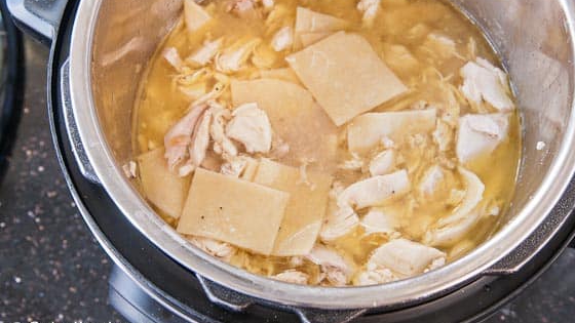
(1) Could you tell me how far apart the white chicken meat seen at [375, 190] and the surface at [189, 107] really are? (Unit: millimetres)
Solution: Somewhere around 112 millimetres.
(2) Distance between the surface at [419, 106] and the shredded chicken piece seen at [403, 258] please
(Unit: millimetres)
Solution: Just about 93 millimetres.
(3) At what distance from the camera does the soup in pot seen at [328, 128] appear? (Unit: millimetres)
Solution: The depth is 574 millimetres.
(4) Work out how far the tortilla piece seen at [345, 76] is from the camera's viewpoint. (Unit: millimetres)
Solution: 585 millimetres.
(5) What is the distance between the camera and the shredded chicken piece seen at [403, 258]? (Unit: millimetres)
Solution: Its depth is about 529 millimetres.
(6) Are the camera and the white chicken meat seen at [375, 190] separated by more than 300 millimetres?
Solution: Yes
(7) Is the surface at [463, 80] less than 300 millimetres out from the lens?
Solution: No
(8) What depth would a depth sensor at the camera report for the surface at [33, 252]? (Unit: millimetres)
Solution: It's roughly 606 millimetres from the lens.
